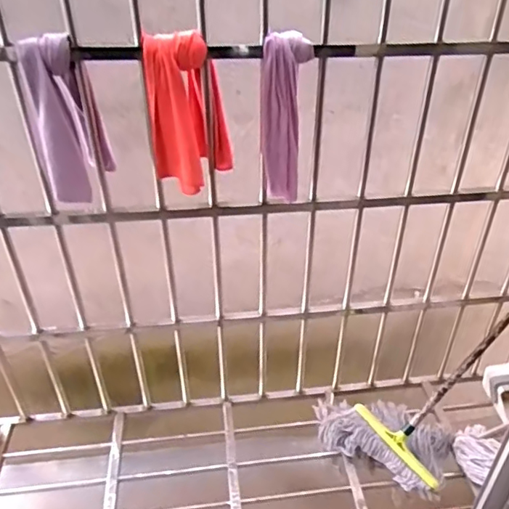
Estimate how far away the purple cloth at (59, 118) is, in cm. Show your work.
Opposite edges: (40, 35), (90, 202)
Physical span: about 34.4 cm
Apparent span = sqrt((90 - 40)^2 + (202 - 35)^2) = 174 px
Focal length: about 540 px
Distance from the camera = focal length * physical span / apparent span = 540 * 34.4 / 174 = 106.8 cm
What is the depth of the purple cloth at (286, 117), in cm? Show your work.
Opposite edges: (290, 31), (271, 198)
Physical span: about 34.9 cm
Apparent span = sqrt((290 - 271)^2 + (198 - 31)^2) = 168 px
Distance from the camera = focal length * physical span / apparent span = 540 * 34.9 / 168 = 112.2 cm
